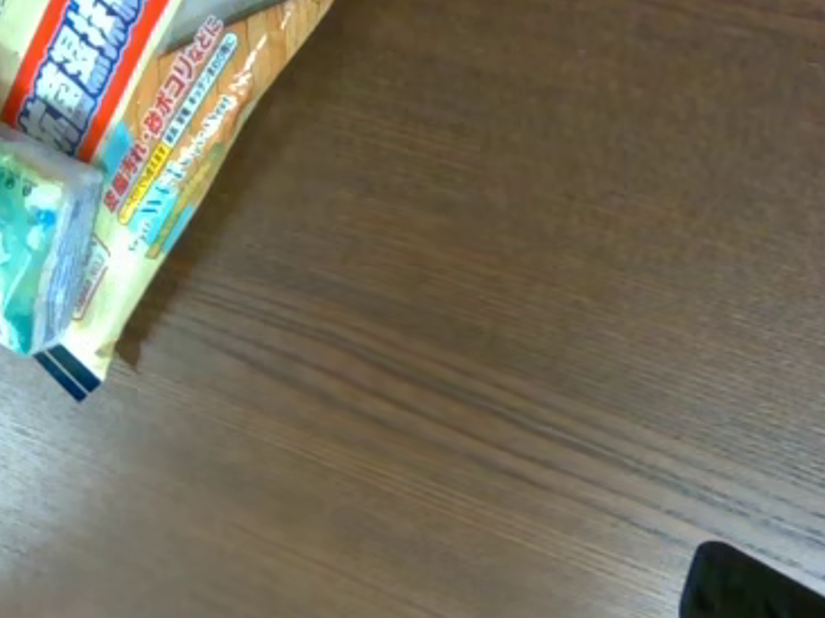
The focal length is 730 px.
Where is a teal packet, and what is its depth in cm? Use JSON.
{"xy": [23, 188], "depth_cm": 25.0}
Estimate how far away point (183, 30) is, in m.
0.241
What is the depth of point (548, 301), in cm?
25.9
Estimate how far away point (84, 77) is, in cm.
26.3
